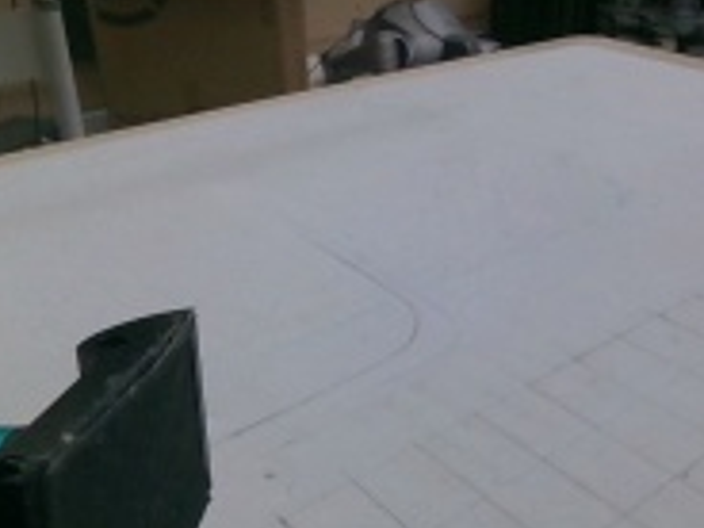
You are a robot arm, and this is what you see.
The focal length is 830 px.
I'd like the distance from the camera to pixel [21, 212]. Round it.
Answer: 34 centimetres
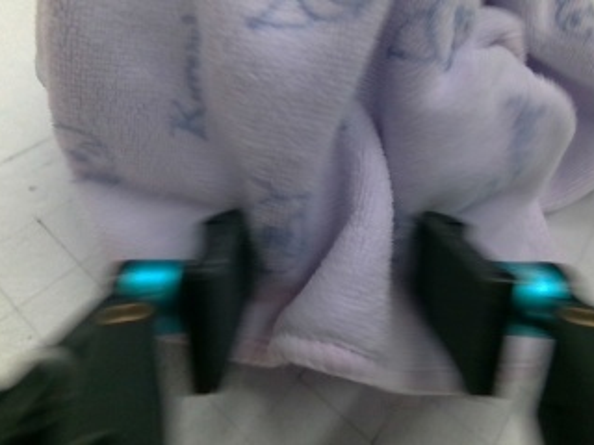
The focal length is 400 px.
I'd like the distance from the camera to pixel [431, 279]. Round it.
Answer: 9 centimetres
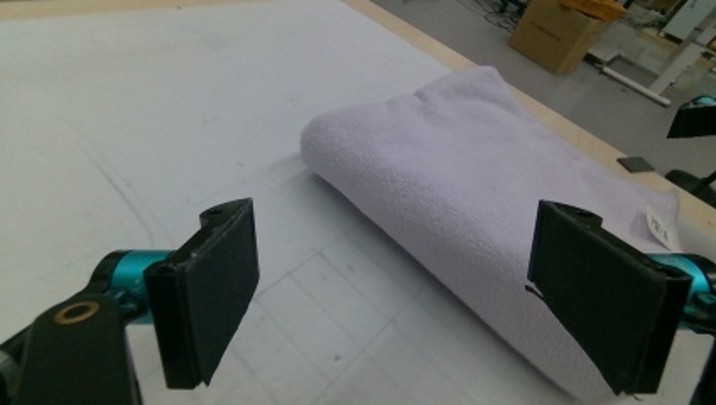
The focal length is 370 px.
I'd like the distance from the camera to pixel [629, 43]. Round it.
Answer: 332 centimetres
